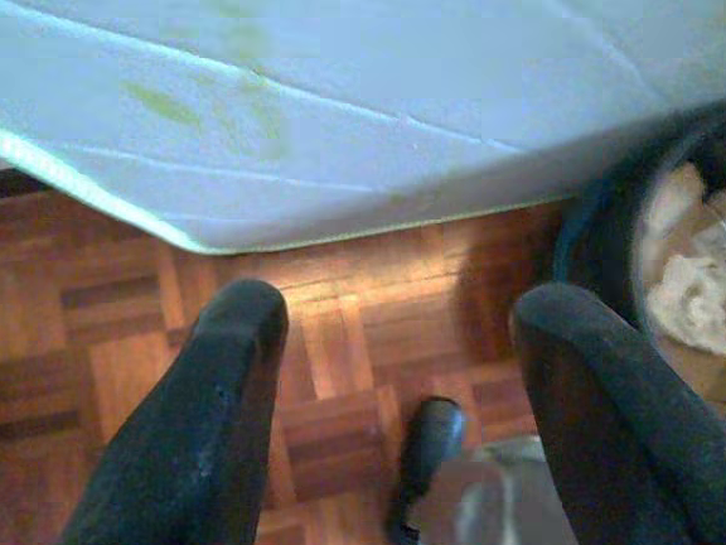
Quick one: depth of the point at (561, 241)?
(A) 140.6 cm
(B) 30.0 cm
(C) 50.2 cm
(D) 84.0 cm
(C) 50.2 cm
How far back from the lens is the point at (672, 281)?
(A) 26.3 cm
(B) 51.5 cm
(C) 13.4 cm
(B) 51.5 cm
distance camera the point at (518, 140)
(A) 39.9 cm
(B) 23.9 cm
(A) 39.9 cm
Give the 3D distance separating the point at (672, 281) and the point at (320, 482).
(A) 30.3 cm
(B) 73.0 cm
(C) 47.0 cm
(D) 113.3 cm
(C) 47.0 cm
